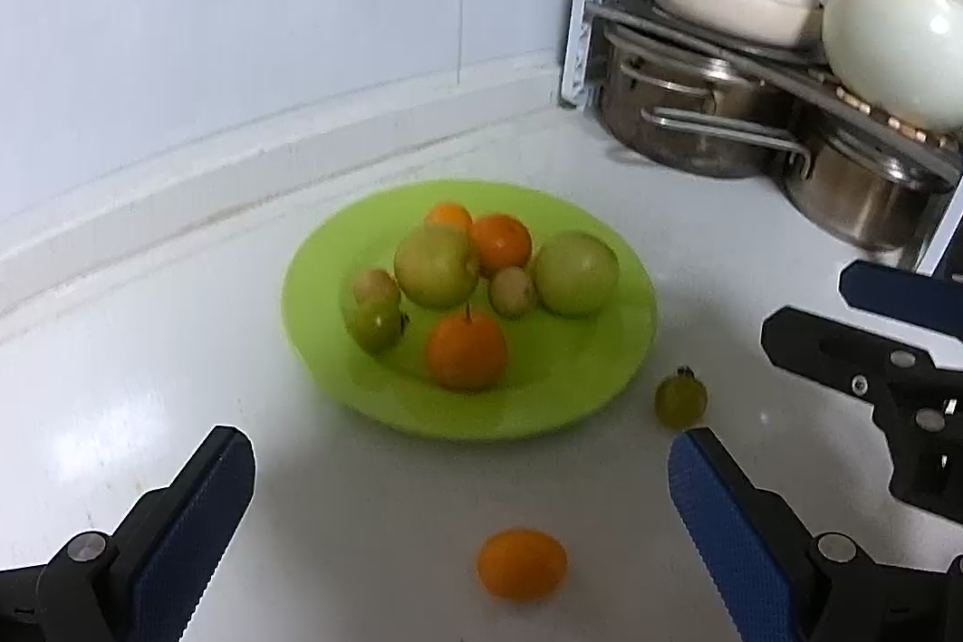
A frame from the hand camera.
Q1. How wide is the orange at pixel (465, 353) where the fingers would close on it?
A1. Edge to edge, the orange at pixel (465, 353) spans 4.0 cm.

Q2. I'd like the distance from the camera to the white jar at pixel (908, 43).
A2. The camera's distance to the white jar at pixel (908, 43) comes out to 27.2 cm.

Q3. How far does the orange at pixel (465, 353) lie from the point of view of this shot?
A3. The orange at pixel (465, 353) lies at roughly 26.7 cm from the camera.

